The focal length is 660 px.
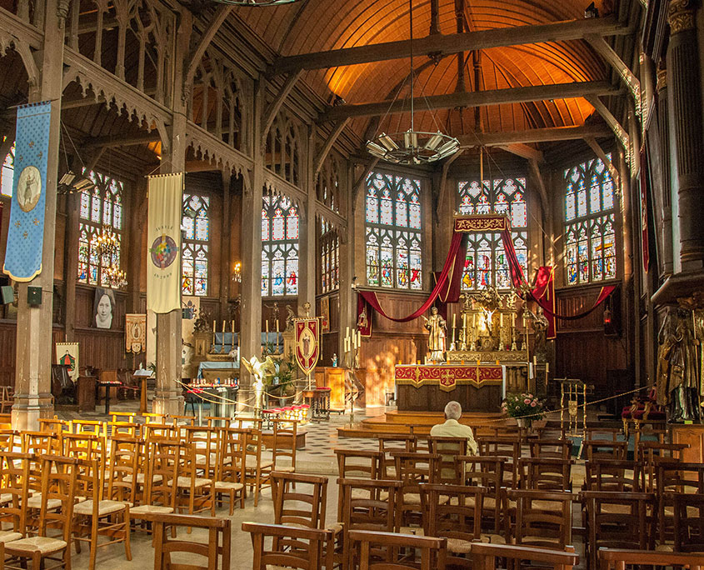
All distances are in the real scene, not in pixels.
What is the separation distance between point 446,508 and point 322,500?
87cm

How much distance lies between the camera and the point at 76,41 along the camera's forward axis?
1120 cm

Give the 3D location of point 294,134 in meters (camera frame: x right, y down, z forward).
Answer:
(-1.72, -4.51, 19.73)

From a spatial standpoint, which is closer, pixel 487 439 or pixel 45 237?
pixel 487 439

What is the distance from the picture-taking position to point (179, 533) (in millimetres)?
6414

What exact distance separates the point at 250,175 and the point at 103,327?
8.88 meters

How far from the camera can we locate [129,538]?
5.86 metres

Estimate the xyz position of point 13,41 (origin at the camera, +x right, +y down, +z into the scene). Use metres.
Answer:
(-5.08, -3.66, 9.90)

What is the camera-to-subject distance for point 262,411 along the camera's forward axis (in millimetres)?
14602

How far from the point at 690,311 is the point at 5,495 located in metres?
9.26

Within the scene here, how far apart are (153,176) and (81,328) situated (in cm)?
1042

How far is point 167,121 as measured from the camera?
13.6m

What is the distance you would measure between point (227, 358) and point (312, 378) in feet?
10.9

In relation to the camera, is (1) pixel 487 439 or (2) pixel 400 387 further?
(2) pixel 400 387

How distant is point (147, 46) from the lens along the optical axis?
1669 cm

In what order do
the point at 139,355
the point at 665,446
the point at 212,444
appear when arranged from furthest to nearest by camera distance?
the point at 139,355 → the point at 212,444 → the point at 665,446

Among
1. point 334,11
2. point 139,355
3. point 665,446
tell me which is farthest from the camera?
point 139,355

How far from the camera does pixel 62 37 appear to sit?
1062 cm

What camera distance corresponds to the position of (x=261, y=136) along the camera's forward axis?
56.3 ft

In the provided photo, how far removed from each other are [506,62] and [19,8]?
56.0 ft

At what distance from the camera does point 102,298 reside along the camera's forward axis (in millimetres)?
22125

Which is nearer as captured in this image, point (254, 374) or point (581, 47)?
point (254, 374)

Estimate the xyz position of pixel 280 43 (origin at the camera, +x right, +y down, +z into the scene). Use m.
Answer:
(-1.85, -6.24, 17.05)
